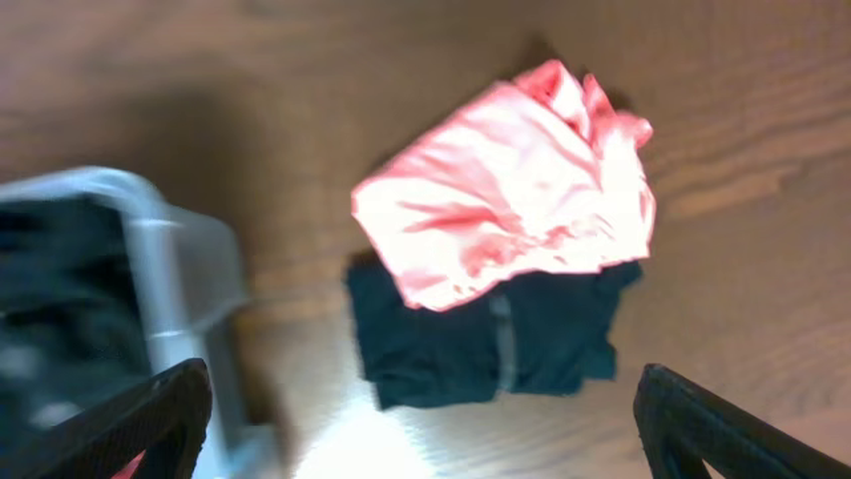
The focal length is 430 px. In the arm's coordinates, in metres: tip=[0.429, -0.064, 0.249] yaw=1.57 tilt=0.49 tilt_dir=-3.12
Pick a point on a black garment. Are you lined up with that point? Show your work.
Black garment: at (439, 357)
Where the gripper would land: (426, 306)
Offset right in the image ≈ 0.010 m
Offset up in the image ≈ -0.039 m
Image right, in the arm's axes = (cos(yaw), sin(yaw)) = (cos(1.57), sin(1.57)) = (0.001, 1.000)
Image up, in the arm's axes = (-sin(yaw), cos(yaw)) = (-1.000, 0.001)
Move = offset right · image right + offset up · image up = 0.010 · (0.001, 1.000) + (-0.039) · (-1.000, 0.001) = (0.039, 0.010) m
Goal = tip + move = (0.429, -0.064) + (0.039, 0.010) = (0.468, -0.054) m
Distance to move = √(0.039² + 0.010²) = 0.040 m
Lined up (within 0.02 m)? 0.040 ≥ 0.02, so no
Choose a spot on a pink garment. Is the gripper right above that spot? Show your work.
Pink garment: at (512, 194)
Where the gripper would land: (426, 306)
Offset right in the image ≈ 0.059 m
Offset up in the image ≈ 0.077 m
Image right, in the arm's axes = (cos(yaw), sin(yaw)) = (cos(1.57), sin(1.57)) = (0.001, 1.000)
Image up, in the arm's axes = (-sin(yaw), cos(yaw)) = (-1.000, 0.001)
Move = offset right · image right + offset up · image up = 0.059 · (0.001, 1.000) + 0.077 · (-1.000, 0.001) = (-0.077, 0.059) m
Goal = tip + move = (0.429, -0.064) + (-0.077, 0.059) = (0.352, -0.005) m
Distance to move = √((-0.077)² + 0.059²) = 0.097 m
Lined up (within 0.02 m)? 0.097 ≥ 0.02, so no
